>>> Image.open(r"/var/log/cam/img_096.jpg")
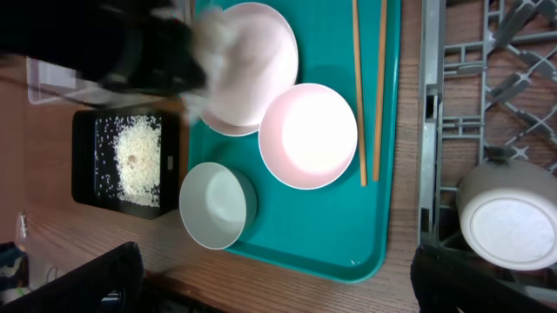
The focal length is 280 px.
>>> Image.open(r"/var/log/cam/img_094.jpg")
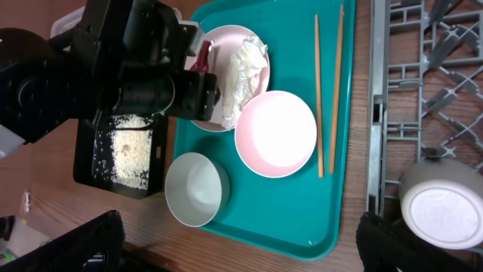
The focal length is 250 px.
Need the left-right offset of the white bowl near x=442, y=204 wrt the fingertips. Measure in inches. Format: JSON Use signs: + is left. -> {"left_in": -6}
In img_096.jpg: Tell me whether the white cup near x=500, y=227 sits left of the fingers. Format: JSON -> {"value": false}
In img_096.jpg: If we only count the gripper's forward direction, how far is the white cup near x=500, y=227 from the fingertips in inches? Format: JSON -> {"value_in": 3}
